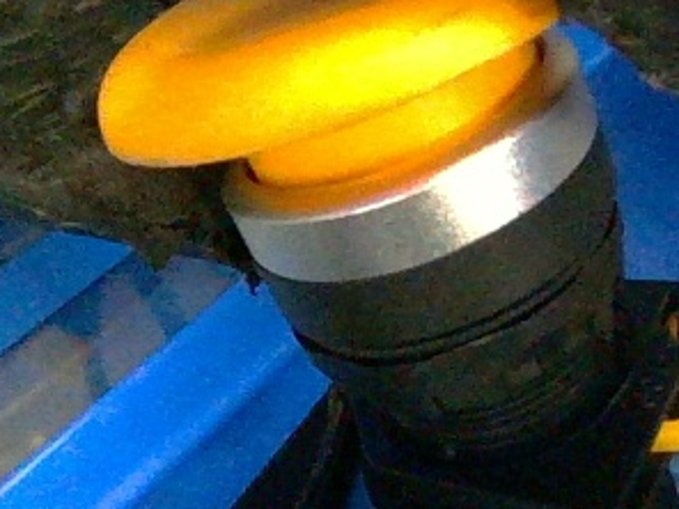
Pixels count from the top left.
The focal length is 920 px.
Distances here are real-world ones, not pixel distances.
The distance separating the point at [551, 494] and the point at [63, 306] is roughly twelve inches.
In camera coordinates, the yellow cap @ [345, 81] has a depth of two inches.
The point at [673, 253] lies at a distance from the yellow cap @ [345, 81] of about fifteen inches.
